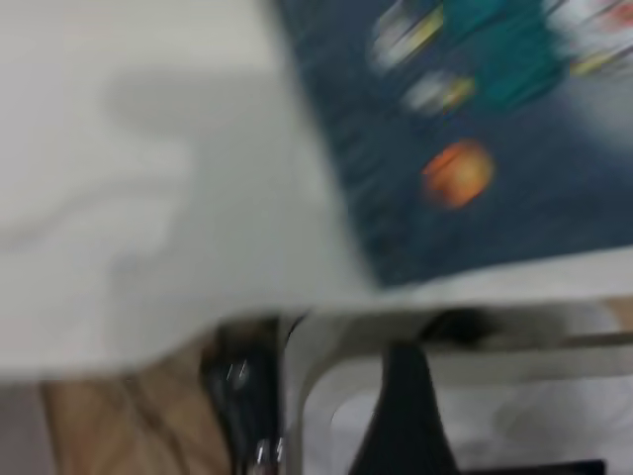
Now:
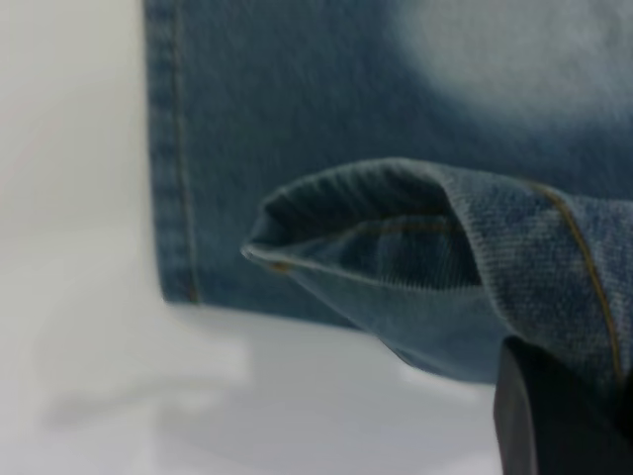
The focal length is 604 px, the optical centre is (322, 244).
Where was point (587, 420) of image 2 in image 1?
on the gripper
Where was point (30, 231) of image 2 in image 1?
out of view
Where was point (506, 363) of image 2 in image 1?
on the gripper
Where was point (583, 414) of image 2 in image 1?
on the gripper
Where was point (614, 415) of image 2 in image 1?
on the gripper
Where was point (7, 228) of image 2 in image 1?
out of view
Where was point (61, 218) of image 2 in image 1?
out of view
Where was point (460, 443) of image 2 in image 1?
out of view
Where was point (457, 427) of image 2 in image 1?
out of view
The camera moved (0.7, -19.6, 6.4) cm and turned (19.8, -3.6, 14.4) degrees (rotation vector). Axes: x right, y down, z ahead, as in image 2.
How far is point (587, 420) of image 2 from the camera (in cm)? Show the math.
In image 1: it moves with the camera, so can't triangulate
Estimated depth ≈ 9.4 cm
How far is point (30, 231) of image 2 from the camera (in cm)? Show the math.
In image 1: out of view, so can't triangulate
Estimated depth ≈ 26.6 cm
